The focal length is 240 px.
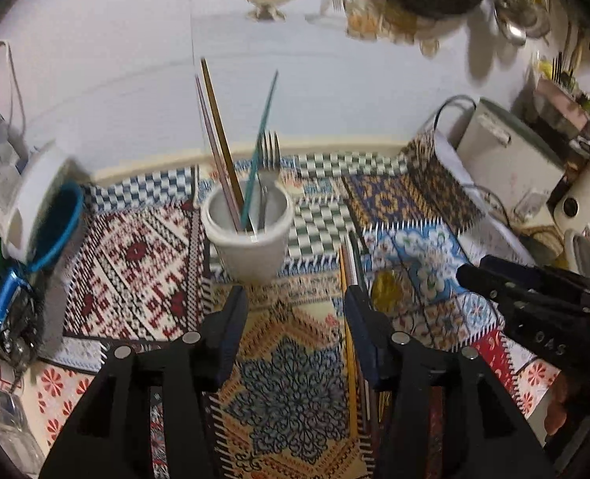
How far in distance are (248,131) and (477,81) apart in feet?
1.653

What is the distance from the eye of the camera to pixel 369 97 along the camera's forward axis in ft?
1.151

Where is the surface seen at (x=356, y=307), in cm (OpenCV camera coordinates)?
(2.6, 2.9, 9.9)

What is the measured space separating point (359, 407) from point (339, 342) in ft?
0.257

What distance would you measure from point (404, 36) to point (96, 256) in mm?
592

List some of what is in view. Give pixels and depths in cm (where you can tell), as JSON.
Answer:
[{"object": "white wall", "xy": [335, 94], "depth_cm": 33.8}, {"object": "patterned cloth", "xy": [138, 261], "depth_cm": 27.9}, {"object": "white appliance", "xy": [510, 150]}, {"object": "gold spoon", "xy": [384, 289], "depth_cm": 27.5}, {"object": "white cup", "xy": [248, 236], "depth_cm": 20.9}, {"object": "fork", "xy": [269, 154]}]

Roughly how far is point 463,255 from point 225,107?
0.445 meters

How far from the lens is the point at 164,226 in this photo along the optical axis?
31.7 centimetres

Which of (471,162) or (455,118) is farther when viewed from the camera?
(455,118)

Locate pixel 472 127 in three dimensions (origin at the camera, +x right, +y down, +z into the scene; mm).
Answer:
(360, -222, 353)

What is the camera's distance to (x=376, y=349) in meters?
0.074

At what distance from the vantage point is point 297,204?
0.362 meters

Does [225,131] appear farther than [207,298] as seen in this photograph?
Yes

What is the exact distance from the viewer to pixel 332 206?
36.3cm

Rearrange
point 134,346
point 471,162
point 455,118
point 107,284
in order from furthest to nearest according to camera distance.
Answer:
1. point 455,118
2. point 471,162
3. point 107,284
4. point 134,346

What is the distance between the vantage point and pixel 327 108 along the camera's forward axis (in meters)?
0.356

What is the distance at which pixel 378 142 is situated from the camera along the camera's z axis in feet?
1.406

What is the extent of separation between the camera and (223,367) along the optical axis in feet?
0.241
